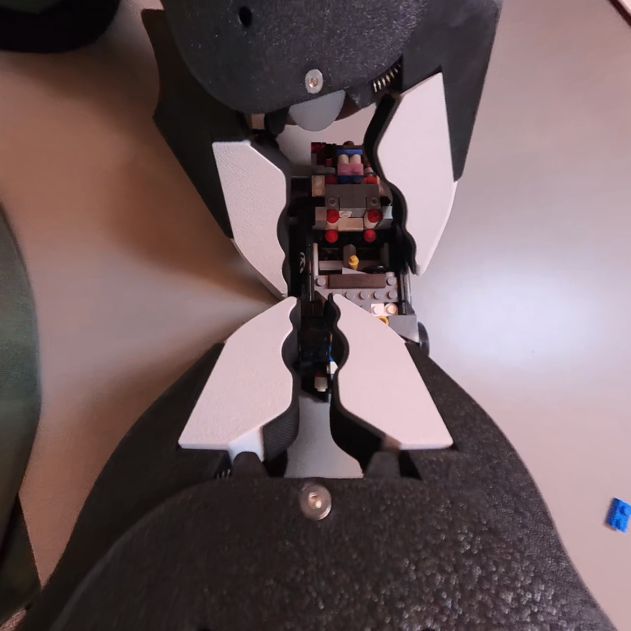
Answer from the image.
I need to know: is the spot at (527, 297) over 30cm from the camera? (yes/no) No.
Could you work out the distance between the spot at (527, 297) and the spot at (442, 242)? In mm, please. 67mm.
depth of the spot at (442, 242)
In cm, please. 18.2cm.
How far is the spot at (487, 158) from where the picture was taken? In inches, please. 7.5in.
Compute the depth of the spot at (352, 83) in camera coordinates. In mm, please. 83mm.
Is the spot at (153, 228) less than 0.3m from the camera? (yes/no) Yes.
